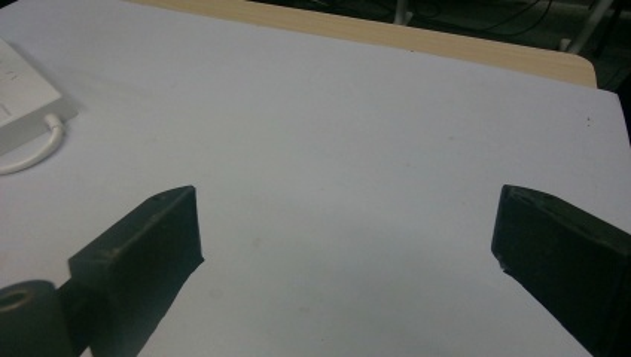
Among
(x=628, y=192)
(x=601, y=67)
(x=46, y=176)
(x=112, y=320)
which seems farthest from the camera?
(x=601, y=67)

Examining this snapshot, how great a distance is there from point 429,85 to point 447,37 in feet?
0.424

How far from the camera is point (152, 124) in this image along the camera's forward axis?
0.318 meters

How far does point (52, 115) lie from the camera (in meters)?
0.313

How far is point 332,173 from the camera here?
0.876 ft

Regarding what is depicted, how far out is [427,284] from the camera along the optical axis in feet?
0.676

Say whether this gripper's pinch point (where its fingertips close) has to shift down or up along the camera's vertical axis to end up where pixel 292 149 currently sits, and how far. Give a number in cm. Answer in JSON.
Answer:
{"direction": "up", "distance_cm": 3.2}

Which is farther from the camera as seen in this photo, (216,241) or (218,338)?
(216,241)

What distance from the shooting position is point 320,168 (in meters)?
0.271

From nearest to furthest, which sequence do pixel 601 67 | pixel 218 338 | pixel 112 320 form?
1. pixel 112 320
2. pixel 218 338
3. pixel 601 67

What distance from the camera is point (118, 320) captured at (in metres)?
0.061

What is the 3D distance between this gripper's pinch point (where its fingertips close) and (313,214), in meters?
0.133

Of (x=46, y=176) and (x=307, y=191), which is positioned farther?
(x=46, y=176)

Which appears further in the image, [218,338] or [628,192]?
[628,192]

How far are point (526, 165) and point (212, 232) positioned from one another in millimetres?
253

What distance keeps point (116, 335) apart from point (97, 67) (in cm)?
43.5

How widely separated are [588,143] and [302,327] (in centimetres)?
27.8

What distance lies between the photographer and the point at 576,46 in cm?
126.5

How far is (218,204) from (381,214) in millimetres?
126

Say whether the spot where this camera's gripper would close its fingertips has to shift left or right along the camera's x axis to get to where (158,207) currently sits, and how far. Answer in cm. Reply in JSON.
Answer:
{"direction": "left", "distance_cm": 4.6}

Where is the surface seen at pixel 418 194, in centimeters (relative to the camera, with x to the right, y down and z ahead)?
(8.0, 1.2, 24.9)

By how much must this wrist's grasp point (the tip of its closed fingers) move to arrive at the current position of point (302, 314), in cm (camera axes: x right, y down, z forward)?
(-1.6, 7.8, 8.7)

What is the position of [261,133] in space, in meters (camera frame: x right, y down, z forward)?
(-0.050, -0.042, 0.301)

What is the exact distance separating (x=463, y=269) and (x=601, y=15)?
4.975 feet

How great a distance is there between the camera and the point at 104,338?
0.061 meters

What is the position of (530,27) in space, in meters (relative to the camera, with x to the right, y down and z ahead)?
(0.973, -0.681, 1.448)

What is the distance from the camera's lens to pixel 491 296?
0.653 feet
